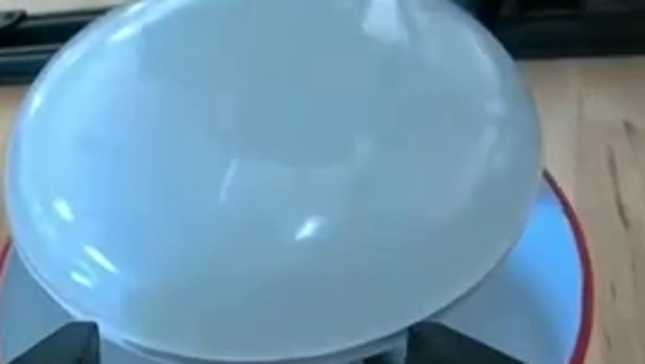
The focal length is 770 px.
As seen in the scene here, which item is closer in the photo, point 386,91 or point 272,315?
point 272,315

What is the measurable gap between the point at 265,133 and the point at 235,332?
0.110ft

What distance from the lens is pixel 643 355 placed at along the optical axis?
0.960ft

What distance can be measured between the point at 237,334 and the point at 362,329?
0.71 inches

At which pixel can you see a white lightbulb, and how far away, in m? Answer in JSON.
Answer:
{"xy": [275, 154], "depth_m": 0.123}

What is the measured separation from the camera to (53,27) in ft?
1.82

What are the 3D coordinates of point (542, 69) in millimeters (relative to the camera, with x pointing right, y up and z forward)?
(116, 60, 448)

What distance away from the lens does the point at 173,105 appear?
128mm

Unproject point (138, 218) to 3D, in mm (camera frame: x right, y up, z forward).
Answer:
(-29, -6, 118)

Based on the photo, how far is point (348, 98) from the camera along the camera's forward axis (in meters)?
0.13

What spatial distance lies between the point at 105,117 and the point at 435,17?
0.200 feet

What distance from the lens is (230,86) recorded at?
13.0cm

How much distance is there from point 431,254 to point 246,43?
4.8cm

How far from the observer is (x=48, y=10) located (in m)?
0.62

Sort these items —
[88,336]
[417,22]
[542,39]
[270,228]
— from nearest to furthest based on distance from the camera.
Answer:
[88,336]
[270,228]
[417,22]
[542,39]

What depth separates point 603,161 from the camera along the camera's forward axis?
0.38 meters

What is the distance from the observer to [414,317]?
0.12 meters
